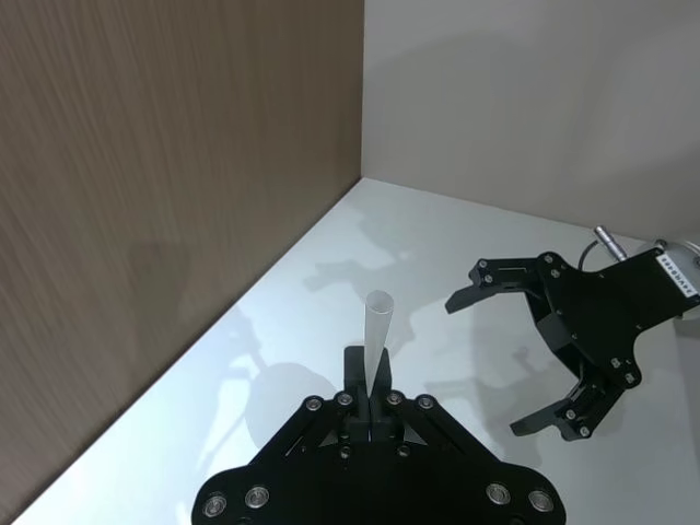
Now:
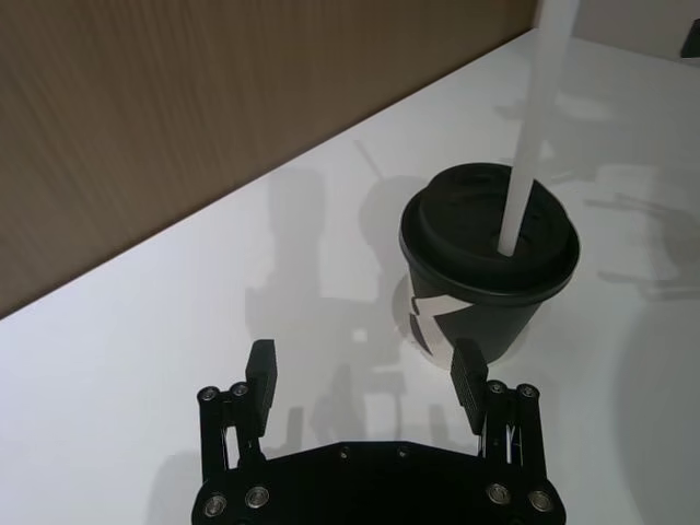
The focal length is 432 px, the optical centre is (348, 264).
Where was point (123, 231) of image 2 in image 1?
[40, 481]
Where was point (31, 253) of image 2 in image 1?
out of view
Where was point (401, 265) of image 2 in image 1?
hidden
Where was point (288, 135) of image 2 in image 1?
[191, 331]
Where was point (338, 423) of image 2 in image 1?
out of view
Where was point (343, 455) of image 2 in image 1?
on the gripper
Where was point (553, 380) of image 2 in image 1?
out of view
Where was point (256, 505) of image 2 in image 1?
on the gripper
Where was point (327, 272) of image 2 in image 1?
hidden
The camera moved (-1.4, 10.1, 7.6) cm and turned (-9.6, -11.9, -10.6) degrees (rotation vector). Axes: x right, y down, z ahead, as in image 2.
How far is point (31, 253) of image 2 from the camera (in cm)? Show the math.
Same point in image 1: out of view, so can't triangulate
Estimated depth ≈ 30.3 cm
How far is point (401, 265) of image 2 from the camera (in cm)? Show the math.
Same point in image 1: hidden, so can't triangulate
Estimated depth ≈ 34.2 cm
